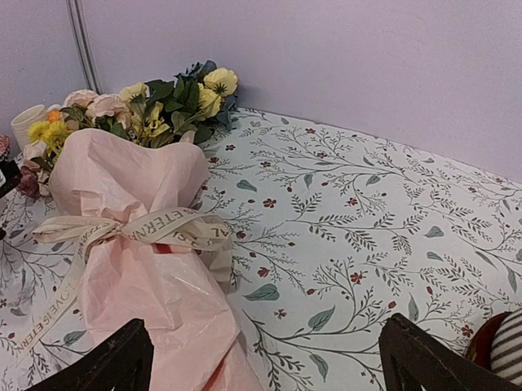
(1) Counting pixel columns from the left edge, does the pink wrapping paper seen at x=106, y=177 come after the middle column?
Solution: no
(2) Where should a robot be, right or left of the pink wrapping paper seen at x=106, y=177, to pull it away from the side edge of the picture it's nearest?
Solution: right
